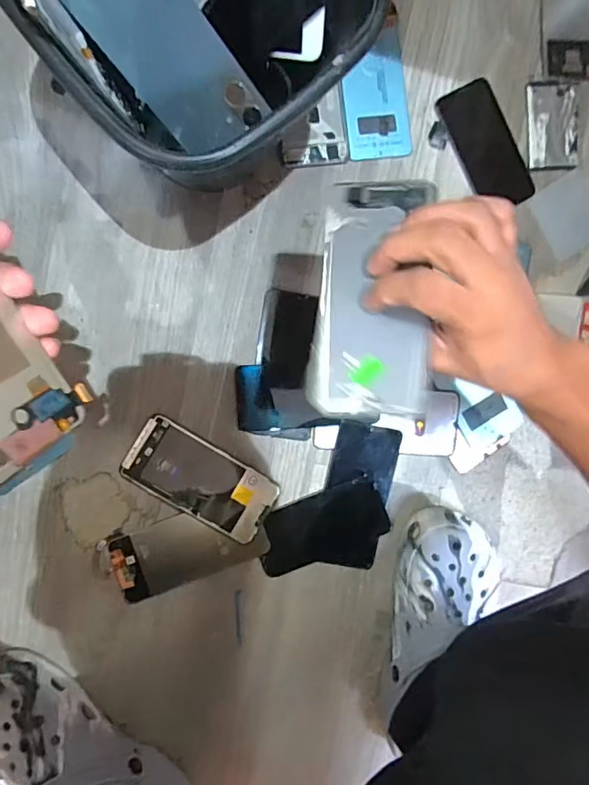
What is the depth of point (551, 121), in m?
0.559
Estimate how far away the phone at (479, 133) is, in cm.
55.8
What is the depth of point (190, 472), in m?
0.518
